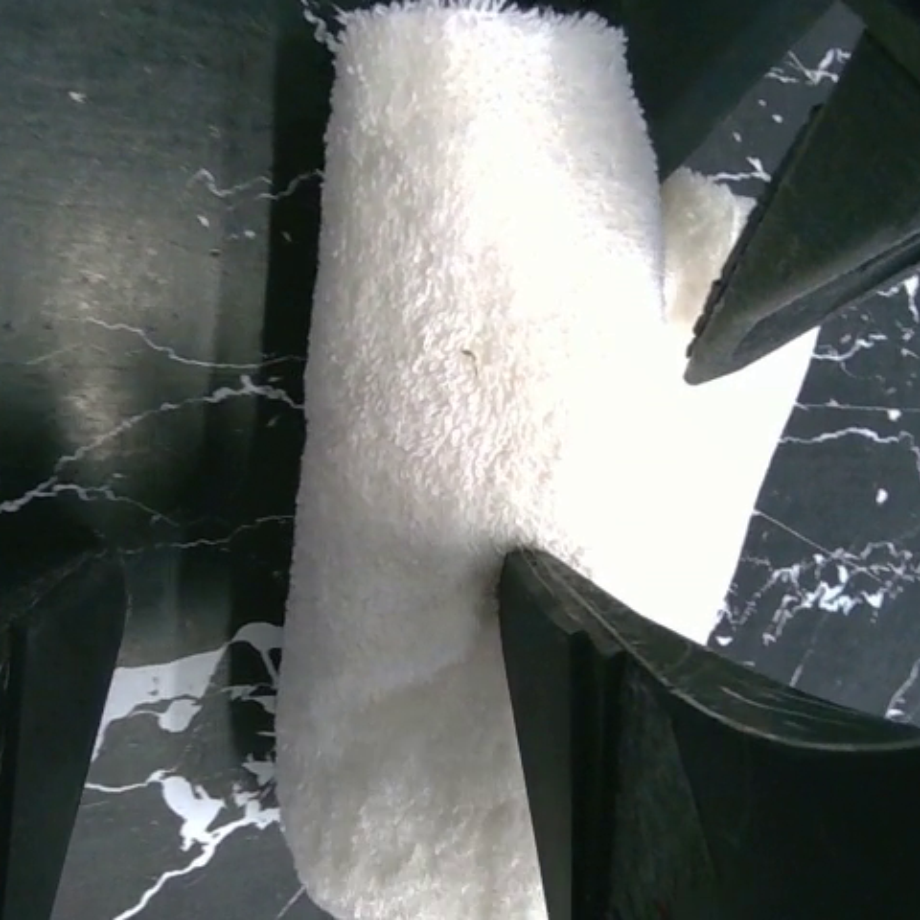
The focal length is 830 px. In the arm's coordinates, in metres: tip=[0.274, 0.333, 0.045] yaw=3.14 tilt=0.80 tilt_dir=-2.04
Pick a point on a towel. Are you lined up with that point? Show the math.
Towel: pixel (514, 430)
Spot straight below the gripper: (299, 557)
Error right in the image ≈ 0.031 m
Error up in the image ≈ 0.025 m
Image right, in the arm's axes = (cos(yaw), sin(yaw)) = (cos(3.14), sin(3.14)) = (-1.000, 0.002)
Image up, in the arm's axes = (-sin(yaw), cos(yaw)) = (-0.002, -1.000)
Move = error right × image right + error up × image up = 0.031 × (-1.000, 0.002) + 0.025 × (-0.002, -1.000) = (-0.031, -0.025) m
Goal = tip + move = (0.274, 0.333) + (-0.031, -0.025) = (0.243, 0.308) m
Distance to move = √((-0.031)² + (-0.025)²) = 0.040 m
Lined up (within 0.02 m)? 0.040 ≥ 0.02, so no
